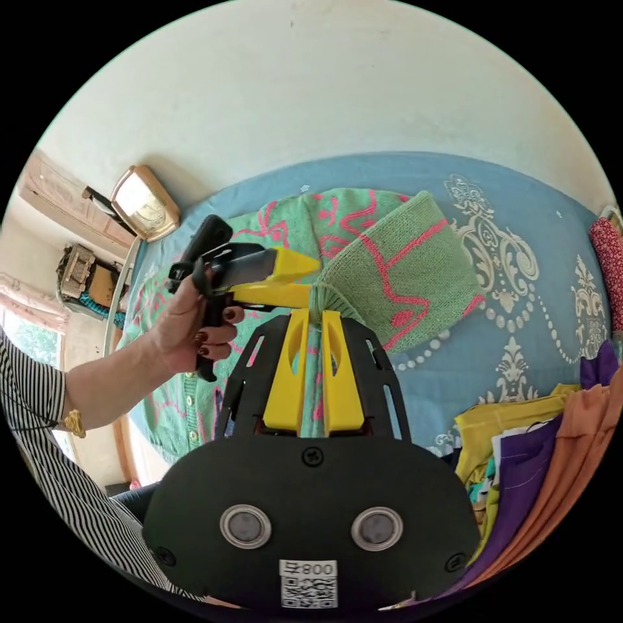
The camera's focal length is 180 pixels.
Operator: Distance of the spot at x=286, y=230 relative to the spot at x=299, y=195, in mm? Number only.
Robot: 168
Operator: How far away does the spot at x=293, y=452 sit from the point where this was shot, in mm? Number only.
Robot: 46
Operator: depth of the spot at x=299, y=195
(Unit: mm) Number only.
Robot: 470
Operator: Give the depth of the spot at x=444, y=357 relative to the camera. (Unit: mm) Number only.
Robot: 270
